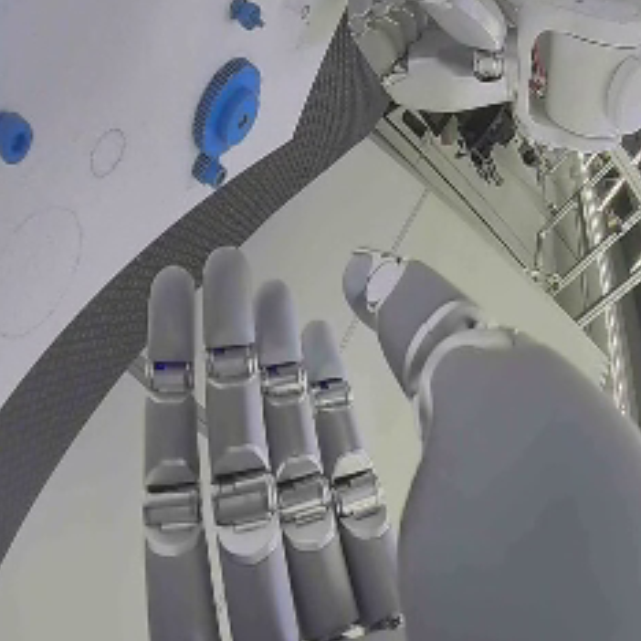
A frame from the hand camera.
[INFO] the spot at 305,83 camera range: 0.390 m.
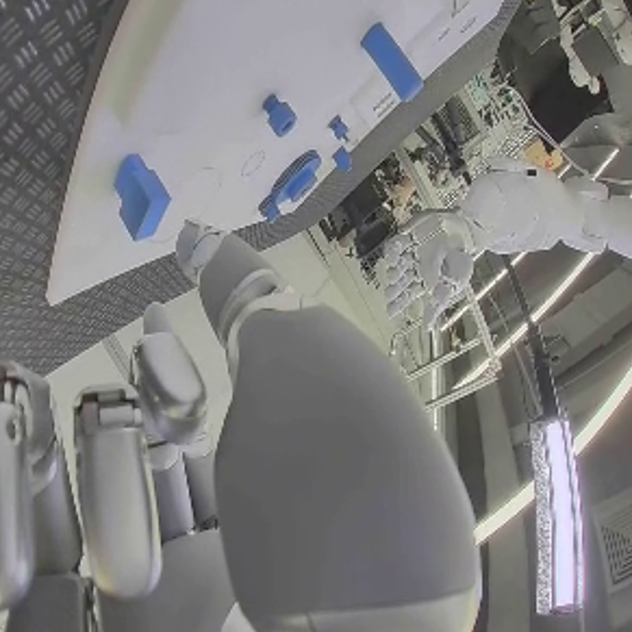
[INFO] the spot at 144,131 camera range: 0.096 m.
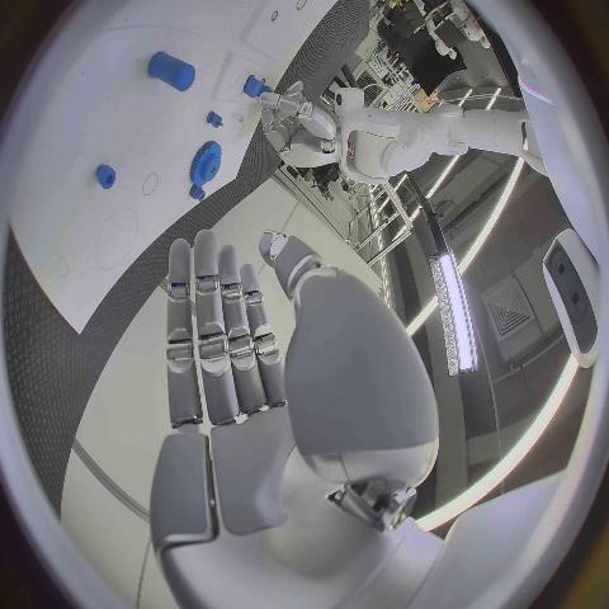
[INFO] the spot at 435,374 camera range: 1.806 m.
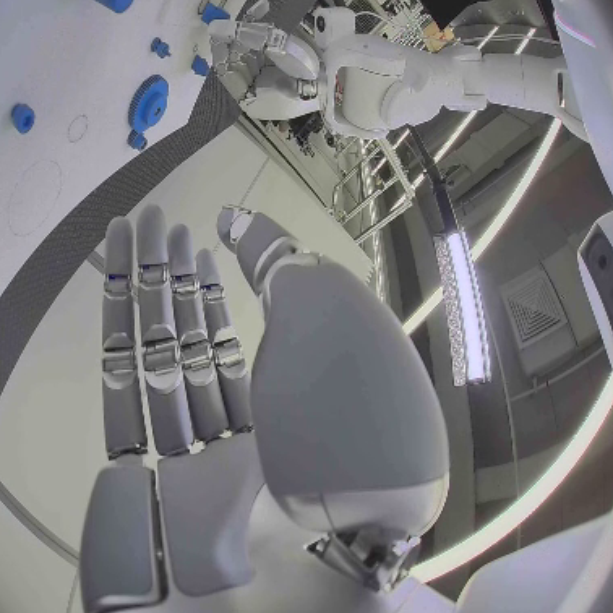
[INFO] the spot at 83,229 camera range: 0.207 m.
